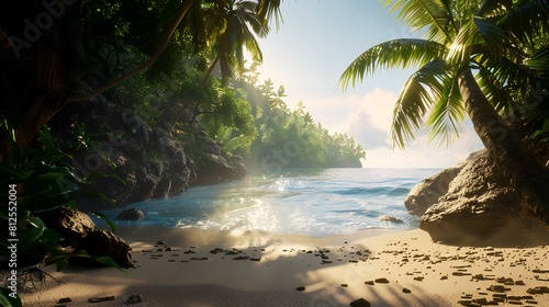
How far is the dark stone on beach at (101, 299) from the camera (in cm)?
293.6
